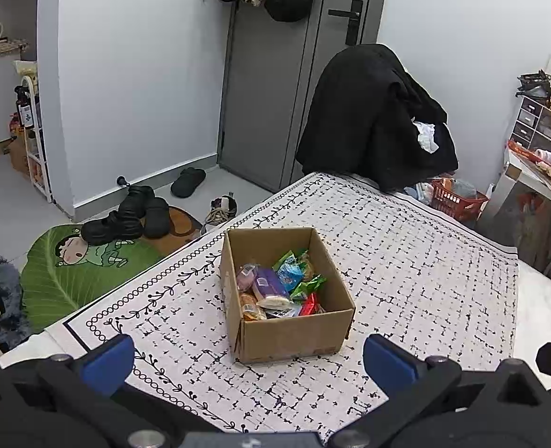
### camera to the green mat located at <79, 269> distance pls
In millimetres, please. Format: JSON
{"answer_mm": 1114}

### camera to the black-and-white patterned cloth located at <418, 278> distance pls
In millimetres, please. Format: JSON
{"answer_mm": 645}

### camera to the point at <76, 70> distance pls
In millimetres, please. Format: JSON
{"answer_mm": 1068}

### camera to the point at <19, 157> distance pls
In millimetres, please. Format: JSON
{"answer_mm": 1572}

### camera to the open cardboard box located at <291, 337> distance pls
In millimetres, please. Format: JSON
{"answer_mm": 428}

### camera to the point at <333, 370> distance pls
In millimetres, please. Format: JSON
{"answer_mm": 452}

